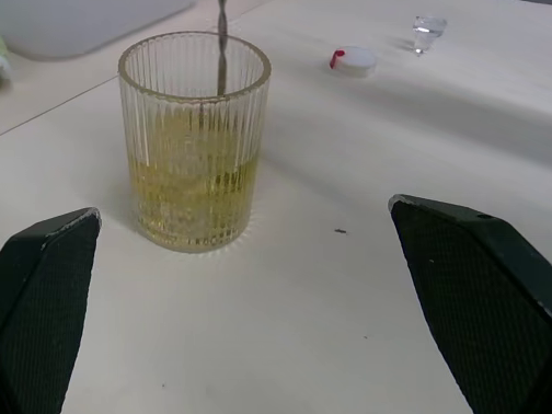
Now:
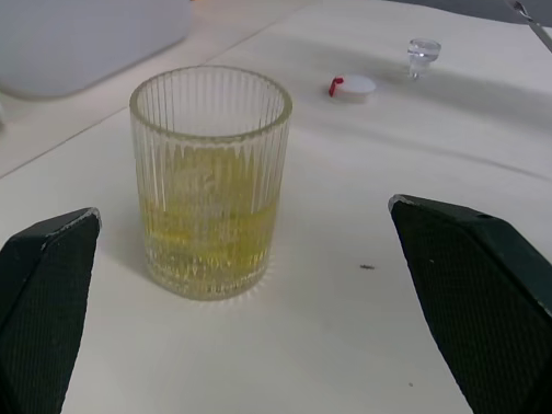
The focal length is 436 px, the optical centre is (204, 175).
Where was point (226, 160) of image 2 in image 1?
[206, 119]
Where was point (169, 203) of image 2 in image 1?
[153, 158]
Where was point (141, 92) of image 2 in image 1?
[130, 55]
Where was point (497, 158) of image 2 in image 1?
[488, 136]
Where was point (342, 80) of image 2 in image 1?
[343, 52]
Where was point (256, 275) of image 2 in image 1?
[236, 232]
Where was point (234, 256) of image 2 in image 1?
[214, 213]
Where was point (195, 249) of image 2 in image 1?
[177, 203]
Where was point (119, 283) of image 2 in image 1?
[108, 233]
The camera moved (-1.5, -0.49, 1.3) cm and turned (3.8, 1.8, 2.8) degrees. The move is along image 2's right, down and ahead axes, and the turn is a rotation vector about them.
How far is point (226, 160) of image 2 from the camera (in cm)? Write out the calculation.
In image 1: (206, 119)
Lens distortion: small
Corrected for the turn = (206, 119) rotated by (-3.8, -1.8, -2.8) degrees = (190, 148)
Shift in x = 190 - 226 = -36 px
Pixels from centre = 190 - 204 = -14 px
Depth = (focal length * move right - pixels from centre * move ahead) / shift = (436 * (-1.5) - (-14) * 1.3) / (-36) = (-654 - (-18.2)) / (-36) = -635.8 / (-36) = 17.7 cm
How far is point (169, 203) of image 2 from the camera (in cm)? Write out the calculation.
In image 1: (153, 158)
Lens distortion: small
Corrected for the turn = (153, 158) rotated by (-3.8, -1.8, -2.8) degrees = (139, 190)
Shift in x = 139 - 169 = -30 px
Pixels from centre = 139 - 204 = -65 px
Depth = (focal length * move right - pixels from centre * move ahead) / shift = (436 * (-1.5) - (-65) * 1.3) / (-30) = (-654 - (-84.5)) / (-30) = -569.5 / (-30) = 19.0 cm
